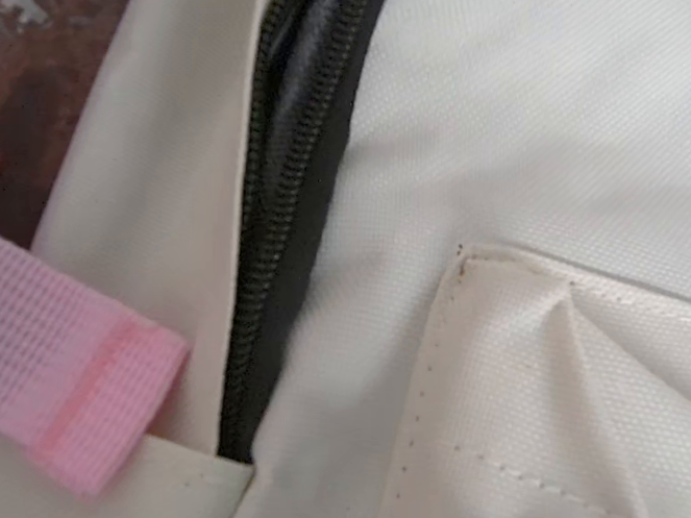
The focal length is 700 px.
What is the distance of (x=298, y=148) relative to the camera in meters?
0.127

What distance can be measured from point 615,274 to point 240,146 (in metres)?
0.071

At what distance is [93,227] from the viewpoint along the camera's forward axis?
13.2 centimetres

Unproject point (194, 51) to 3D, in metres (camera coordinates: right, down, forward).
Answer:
(-0.026, -0.035, 0.133)

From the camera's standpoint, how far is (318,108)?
127 mm

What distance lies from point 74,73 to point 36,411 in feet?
0.213

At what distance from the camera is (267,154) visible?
0.419 feet

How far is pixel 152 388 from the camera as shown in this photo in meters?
0.120

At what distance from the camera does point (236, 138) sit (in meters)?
0.128

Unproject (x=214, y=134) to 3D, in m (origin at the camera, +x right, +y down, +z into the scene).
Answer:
(-0.022, -0.020, 0.130)

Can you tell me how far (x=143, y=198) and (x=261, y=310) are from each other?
28mm

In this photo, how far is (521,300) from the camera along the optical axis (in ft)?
0.402

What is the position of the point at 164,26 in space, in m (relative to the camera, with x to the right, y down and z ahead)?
(-0.032, -0.039, 0.134)

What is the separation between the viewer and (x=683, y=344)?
122 millimetres

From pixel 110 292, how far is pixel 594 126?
0.301 feet

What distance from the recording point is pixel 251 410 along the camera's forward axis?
128mm
